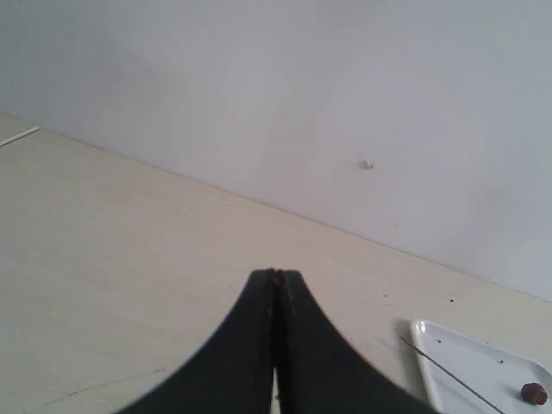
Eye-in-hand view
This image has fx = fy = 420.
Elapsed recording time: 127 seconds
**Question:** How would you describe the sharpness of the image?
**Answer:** Somewhat soft and low in detail.

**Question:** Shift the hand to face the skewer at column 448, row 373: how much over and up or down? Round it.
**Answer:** right: 19 centimeters and down: 29 centimeters

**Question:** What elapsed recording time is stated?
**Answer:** 127 seconds

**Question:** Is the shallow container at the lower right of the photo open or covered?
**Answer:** The container is open, with no lid over it.

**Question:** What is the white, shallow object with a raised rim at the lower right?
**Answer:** It is a white tray.

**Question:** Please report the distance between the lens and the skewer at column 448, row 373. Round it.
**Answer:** 48 centimeters

